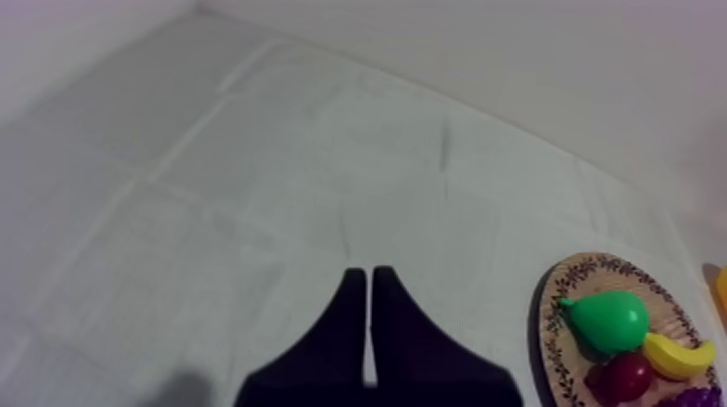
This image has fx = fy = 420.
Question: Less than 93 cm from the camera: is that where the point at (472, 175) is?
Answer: yes

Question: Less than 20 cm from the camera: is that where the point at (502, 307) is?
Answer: no

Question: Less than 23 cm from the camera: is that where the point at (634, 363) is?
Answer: no

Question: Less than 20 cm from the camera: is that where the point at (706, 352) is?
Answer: no

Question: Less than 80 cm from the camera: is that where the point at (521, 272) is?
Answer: yes

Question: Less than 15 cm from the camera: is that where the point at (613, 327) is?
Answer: no

